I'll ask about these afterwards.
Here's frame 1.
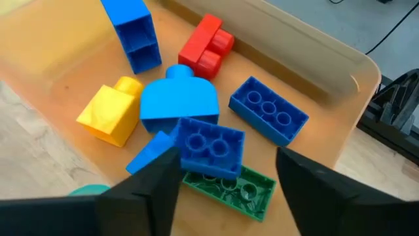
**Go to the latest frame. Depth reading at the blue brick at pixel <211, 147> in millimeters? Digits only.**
141

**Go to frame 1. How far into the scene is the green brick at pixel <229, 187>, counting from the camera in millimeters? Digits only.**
162

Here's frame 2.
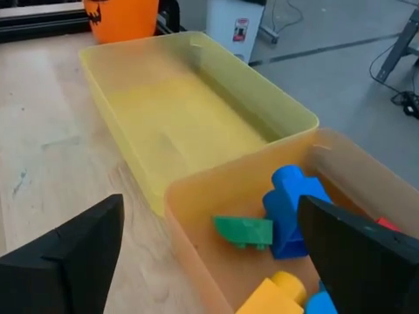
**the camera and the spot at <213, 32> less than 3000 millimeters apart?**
yep

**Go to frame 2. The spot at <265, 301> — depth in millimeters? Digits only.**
196

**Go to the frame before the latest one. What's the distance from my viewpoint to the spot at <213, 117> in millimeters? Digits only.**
176

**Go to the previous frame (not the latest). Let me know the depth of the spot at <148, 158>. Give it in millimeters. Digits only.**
157

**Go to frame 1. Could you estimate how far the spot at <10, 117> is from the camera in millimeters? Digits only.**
197

